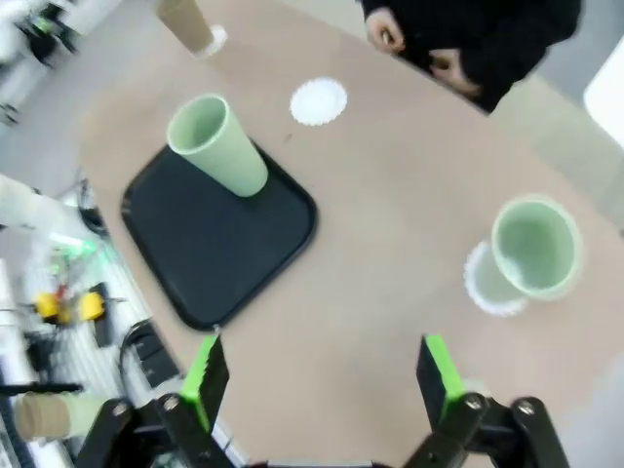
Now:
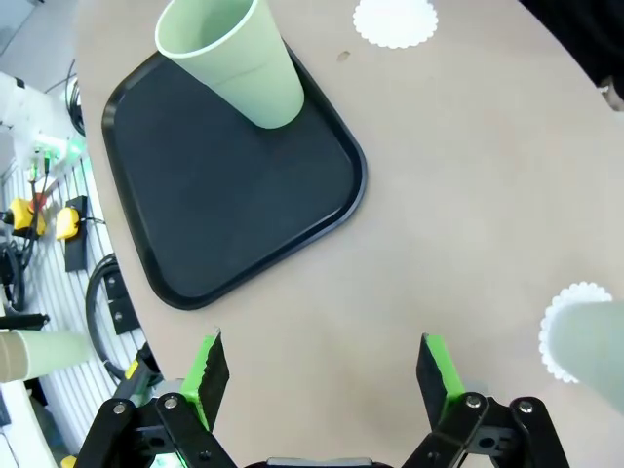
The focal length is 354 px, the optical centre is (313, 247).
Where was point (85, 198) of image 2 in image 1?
[105, 284]
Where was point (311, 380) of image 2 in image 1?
[309, 360]
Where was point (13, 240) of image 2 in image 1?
[40, 329]
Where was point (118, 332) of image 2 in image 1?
[153, 385]
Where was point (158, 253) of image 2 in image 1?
[182, 299]
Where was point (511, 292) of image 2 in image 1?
[434, 262]
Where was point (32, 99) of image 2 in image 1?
[47, 205]
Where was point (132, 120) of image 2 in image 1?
[145, 209]
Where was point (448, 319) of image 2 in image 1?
[393, 292]
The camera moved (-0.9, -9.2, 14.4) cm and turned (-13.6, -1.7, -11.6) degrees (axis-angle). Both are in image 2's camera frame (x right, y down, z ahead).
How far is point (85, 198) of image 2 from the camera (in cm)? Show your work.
In image 1: (105, 284)
Lens distortion: too large to triangulate
Depth by eye ~ 59.9 cm
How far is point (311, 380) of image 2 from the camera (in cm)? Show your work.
In image 1: (309, 360)
Lens distortion: too large to triangulate
Depth by eye ~ 32.5 cm
